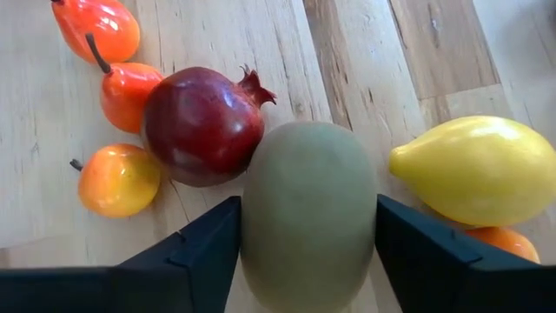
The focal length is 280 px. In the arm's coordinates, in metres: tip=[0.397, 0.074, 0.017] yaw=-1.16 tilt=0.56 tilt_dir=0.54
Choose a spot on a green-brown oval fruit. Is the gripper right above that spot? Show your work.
Green-brown oval fruit: at (309, 209)
Spot straight below the gripper: (310, 204)
Gap right in the picture ≈ -0.001 m
Gap up in the picture ≈ -0.002 m
Picture right, in the arm's axes = (cos(yaw), sin(yaw)) = (cos(-1.16), sin(-1.16)) = (0.399, -0.917)
Picture up, in the arm's axes = (-sin(yaw), cos(yaw)) = (0.917, 0.399)
Move = gap right × picture right + gap up × picture up = -0.001 × (0.399, -0.917) + (-0.002) × (0.917, 0.399) = (-0.002, 0.000) m
New position = tip + move = (0.397, 0.074) + (-0.002, 0.000) = (0.395, 0.074) m
Length of the move = √((-0.002)² + 0.000²) = 0.002 m
Lined up (within 0.02 m)? 0.002 < 0.02, so yes
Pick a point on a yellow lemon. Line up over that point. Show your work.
Yellow lemon: at (482, 169)
Spot straight below the gripper: (310, 204)
Gap right in the picture ≈ 0.063 m
Gap up in the picture ≈ 0.013 m
Picture right, in the arm's axes = (cos(yaw), sin(yaw)) = (cos(-1.16), sin(-1.16)) = (0.399, -0.917)
Picture up, in the arm's axes = (-sin(yaw), cos(yaw)) = (0.917, 0.399)
Move = gap right × picture right + gap up × picture up = 0.063 × (0.399, -0.917) + 0.013 × (0.917, 0.399) = (0.037, -0.053) m
New position = tip + move = (0.397, 0.074) + (0.037, -0.053) = (0.434, 0.021) m
Length of the move = √(0.037² + (-0.053)²) = 0.065 m
Lined up already (within 0.02 m)? 0.065 ≥ 0.02, so no
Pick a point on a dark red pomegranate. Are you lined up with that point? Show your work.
Dark red pomegranate: at (201, 126)
Spot straight below the gripper: (310, 204)
Gap right in the picture ≈ -0.039 m
Gap up in the picture ≈ 0.027 m
Picture right, in the arm's axes = (cos(yaw), sin(yaw)) = (cos(-1.16), sin(-1.16)) = (0.399, -0.917)
Picture up, in the arm's axes = (-sin(yaw), cos(yaw)) = (0.917, 0.399)
Move = gap right × picture right + gap up × picture up = -0.039 × (0.399, -0.917) + 0.027 × (0.917, 0.399) = (0.009, 0.047) m
New position = tip + move = (0.397, 0.074) + (0.009, 0.047) = (0.406, 0.121) m
Length of the move = √(0.009² + 0.047²) = 0.048 m
Lined up (within 0.02 m)? 0.048 ≥ 0.02, so no
